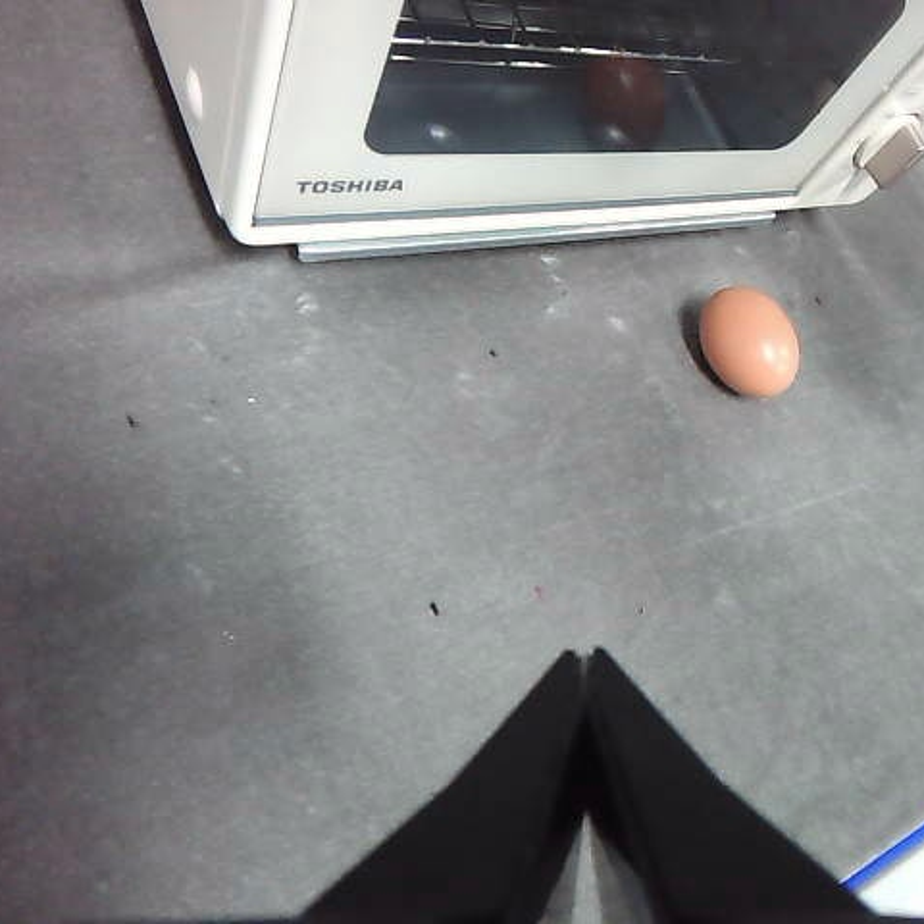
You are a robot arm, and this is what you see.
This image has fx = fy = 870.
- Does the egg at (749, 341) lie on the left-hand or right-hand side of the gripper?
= right
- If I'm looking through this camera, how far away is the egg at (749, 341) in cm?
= 42.5
